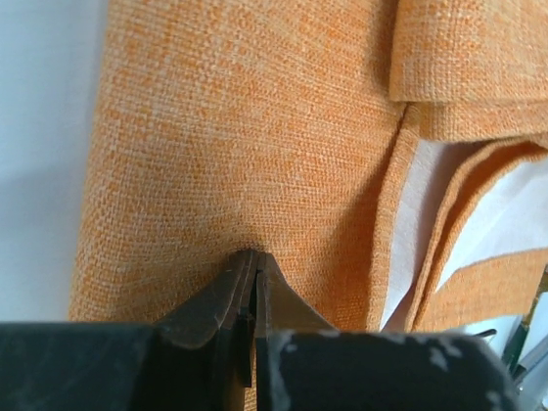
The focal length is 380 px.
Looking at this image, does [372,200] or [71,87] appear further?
[372,200]

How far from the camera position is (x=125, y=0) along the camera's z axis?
94mm

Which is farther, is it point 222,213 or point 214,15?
point 222,213

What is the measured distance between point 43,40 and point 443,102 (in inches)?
5.12

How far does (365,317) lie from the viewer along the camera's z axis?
178 mm

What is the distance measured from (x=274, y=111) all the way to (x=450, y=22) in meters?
0.066

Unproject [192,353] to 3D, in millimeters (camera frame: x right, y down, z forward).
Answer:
(-9, 16, 42)

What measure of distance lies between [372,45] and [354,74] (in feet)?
0.043

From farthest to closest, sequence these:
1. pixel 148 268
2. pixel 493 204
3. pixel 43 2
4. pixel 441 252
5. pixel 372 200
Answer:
pixel 493 204 > pixel 441 252 > pixel 372 200 > pixel 148 268 > pixel 43 2

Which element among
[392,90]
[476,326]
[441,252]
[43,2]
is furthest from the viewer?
[476,326]

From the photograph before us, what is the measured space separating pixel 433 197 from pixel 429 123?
0.153 ft

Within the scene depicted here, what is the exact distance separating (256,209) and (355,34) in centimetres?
7.1

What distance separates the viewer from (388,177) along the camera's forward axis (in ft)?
0.540

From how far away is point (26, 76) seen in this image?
0.297ft

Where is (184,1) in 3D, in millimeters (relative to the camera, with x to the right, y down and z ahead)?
(-23, -53, 99)

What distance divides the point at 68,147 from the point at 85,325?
0.082 meters

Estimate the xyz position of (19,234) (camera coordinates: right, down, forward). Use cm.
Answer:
(-7.0, 0.8, 10.2)

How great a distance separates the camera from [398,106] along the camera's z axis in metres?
0.159

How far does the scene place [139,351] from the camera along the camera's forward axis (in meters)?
0.033

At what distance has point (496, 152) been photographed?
0.200 metres

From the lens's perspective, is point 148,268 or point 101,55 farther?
point 148,268

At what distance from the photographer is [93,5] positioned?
3.65 inches

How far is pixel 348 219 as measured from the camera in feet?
0.536
